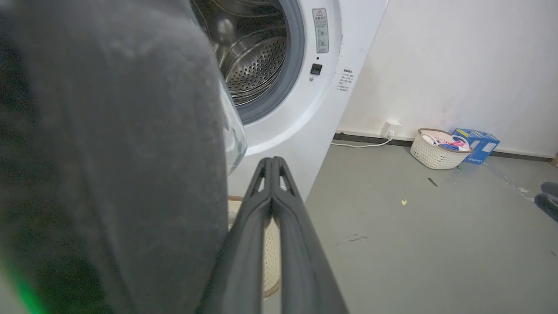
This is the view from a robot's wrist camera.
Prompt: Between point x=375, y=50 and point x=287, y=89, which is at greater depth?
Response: point x=375, y=50

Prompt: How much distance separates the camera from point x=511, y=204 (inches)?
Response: ~40.2 inches

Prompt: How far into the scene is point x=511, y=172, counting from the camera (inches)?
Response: ~52.2 inches

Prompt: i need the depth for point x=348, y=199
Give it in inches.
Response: ~33.6 inches

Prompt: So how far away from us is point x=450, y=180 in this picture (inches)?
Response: ~44.1 inches

